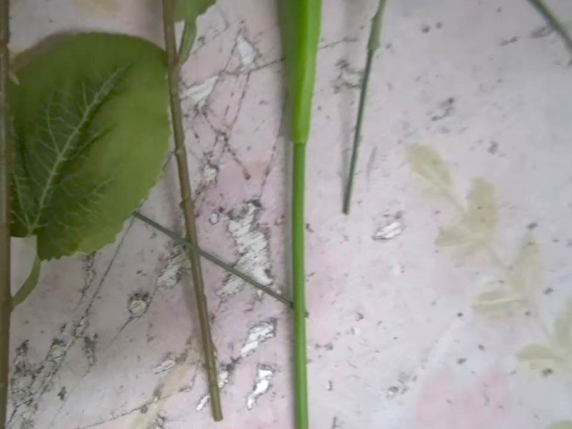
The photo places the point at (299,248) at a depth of 170 mm.
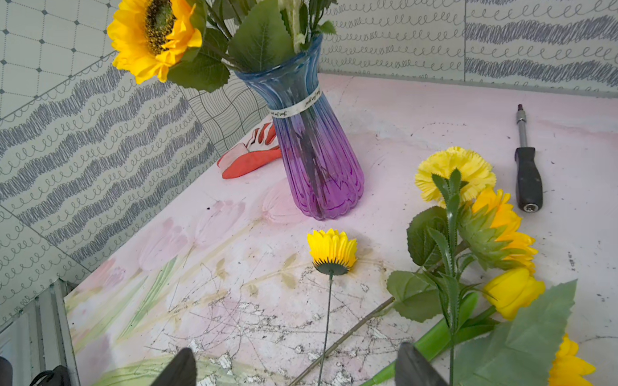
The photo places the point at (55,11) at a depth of 437 mm.
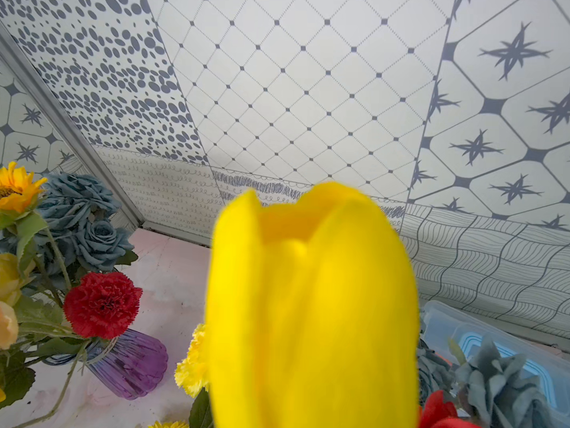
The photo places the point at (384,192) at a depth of 456 mm.
